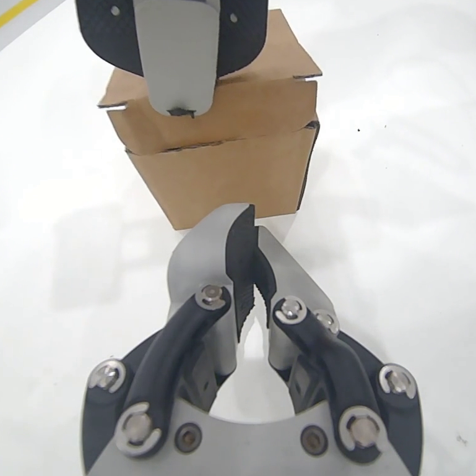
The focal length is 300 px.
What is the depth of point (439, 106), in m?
0.229
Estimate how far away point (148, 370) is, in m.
0.064
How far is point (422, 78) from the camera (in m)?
0.242
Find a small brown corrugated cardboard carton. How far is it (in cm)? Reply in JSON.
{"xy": [248, 150], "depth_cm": 14.4}
